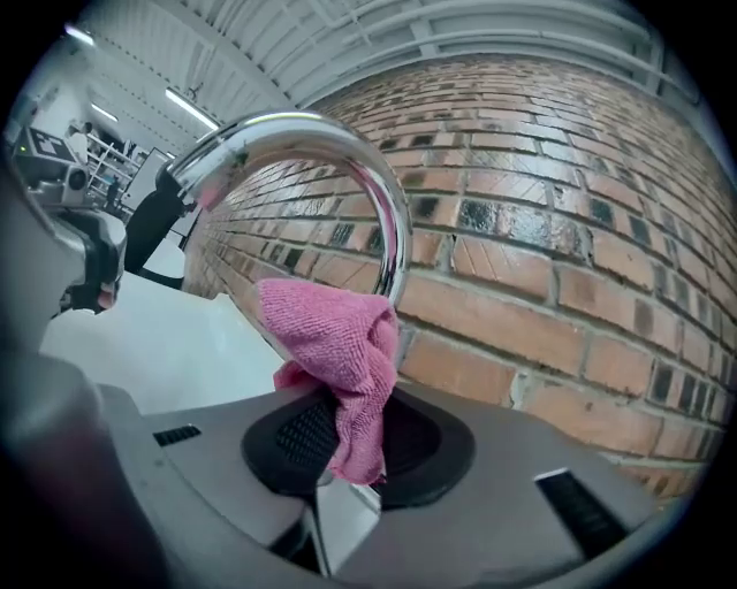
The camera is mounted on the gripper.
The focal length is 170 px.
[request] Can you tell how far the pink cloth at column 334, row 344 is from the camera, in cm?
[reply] 7
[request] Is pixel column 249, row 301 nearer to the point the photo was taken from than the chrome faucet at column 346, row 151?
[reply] no
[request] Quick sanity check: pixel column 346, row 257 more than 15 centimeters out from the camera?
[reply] yes
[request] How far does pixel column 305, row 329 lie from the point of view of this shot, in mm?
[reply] 73
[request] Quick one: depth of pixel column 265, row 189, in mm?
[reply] 572
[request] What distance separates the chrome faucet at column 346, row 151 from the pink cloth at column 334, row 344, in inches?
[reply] 4
